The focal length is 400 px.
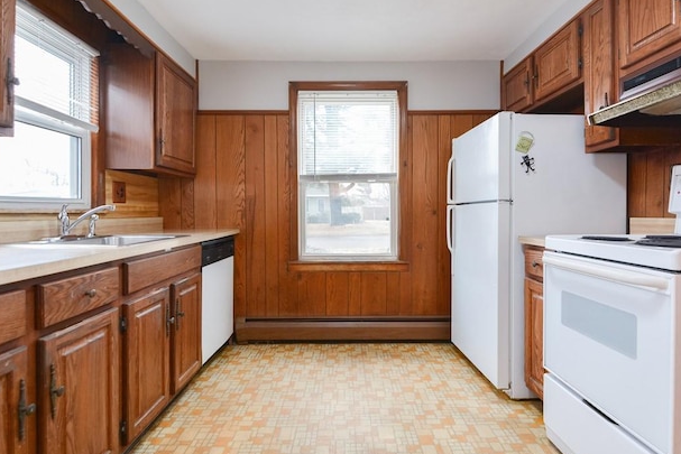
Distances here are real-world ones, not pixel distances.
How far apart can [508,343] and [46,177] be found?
2.61 meters

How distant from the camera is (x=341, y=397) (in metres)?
2.26

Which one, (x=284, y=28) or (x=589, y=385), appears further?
(x=284, y=28)

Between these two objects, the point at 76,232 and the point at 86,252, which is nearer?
the point at 86,252

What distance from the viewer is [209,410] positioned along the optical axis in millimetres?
2121

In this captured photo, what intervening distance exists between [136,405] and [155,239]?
84 cm

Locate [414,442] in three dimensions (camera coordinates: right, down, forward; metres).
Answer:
(0.34, 0.98, 1.82)

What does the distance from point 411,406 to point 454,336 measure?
0.94 meters

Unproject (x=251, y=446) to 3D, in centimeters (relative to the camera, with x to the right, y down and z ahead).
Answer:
(-40, 98, 180)

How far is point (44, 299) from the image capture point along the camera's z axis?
1.16 metres

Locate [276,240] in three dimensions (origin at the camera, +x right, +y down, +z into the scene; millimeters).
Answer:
(-523, 110, 3294)

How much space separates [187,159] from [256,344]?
1538 millimetres

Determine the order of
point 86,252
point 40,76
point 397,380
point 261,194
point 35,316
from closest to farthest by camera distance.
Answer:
point 35,316
point 86,252
point 40,76
point 397,380
point 261,194

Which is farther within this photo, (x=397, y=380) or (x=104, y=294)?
(x=397, y=380)

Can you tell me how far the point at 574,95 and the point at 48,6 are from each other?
2937 mm

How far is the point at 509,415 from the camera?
2054 mm

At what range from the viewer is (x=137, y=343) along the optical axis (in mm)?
1722

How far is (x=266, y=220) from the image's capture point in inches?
129

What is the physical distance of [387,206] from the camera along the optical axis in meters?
3.33

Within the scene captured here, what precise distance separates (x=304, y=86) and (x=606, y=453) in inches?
116

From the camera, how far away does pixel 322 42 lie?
2870 mm

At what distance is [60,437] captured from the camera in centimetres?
124

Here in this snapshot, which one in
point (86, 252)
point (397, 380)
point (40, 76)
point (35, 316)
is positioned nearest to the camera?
point (35, 316)
